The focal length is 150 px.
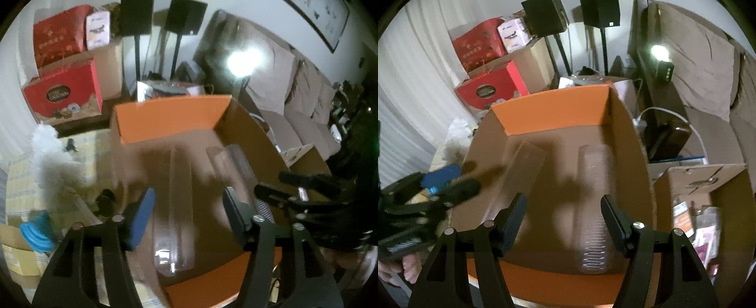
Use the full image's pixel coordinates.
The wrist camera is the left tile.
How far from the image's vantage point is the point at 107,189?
0.698 ft

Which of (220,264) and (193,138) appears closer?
(220,264)

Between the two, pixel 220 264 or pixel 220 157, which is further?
pixel 220 157

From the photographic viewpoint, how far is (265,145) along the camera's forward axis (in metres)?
0.25

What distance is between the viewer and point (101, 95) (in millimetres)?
542

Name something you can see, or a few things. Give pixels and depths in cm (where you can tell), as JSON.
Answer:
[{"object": "open cardboard box", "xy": [170, 120], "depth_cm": 27.6}, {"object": "sofa", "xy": [306, 94], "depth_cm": 91.5}, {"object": "smooth tray", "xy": [173, 213]}, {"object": "dimpled tray", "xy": [238, 163], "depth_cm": 26.2}]

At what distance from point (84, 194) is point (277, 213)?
35.3 centimetres

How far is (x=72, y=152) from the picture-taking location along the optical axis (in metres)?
0.23

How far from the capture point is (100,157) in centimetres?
24.9

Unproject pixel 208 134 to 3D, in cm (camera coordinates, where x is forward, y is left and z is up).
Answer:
(33.4, -4.7, 4.2)

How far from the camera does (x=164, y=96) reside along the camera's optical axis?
1.910 feet

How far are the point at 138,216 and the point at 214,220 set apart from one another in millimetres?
182

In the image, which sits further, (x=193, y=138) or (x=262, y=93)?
(x=262, y=93)

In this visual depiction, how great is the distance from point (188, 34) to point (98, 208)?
2.692ft

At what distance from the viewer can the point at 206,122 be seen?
32.2cm

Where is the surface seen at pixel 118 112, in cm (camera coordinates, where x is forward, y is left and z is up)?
(21.1, 11.1, 6.5)

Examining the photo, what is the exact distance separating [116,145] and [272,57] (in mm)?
984

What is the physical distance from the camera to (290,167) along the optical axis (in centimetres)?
44.8
